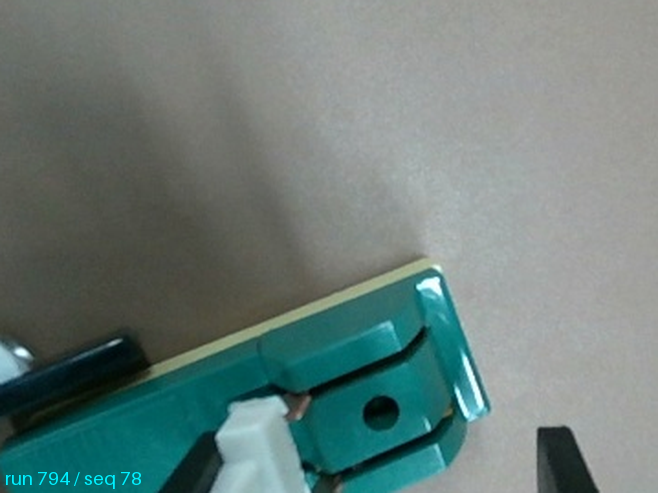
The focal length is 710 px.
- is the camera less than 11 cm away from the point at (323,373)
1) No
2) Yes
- 1
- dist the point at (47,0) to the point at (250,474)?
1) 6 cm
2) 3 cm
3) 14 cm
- 3
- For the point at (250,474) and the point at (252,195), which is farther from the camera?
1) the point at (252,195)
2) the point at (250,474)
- 1
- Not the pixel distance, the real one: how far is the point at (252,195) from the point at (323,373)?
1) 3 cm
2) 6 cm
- 2
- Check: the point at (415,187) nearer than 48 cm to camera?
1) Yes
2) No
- 1
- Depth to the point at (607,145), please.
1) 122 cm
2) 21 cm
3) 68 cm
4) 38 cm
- 2
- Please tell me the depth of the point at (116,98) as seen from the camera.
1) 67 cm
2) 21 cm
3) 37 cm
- 2
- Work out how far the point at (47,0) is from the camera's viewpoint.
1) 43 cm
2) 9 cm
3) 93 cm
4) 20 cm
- 4
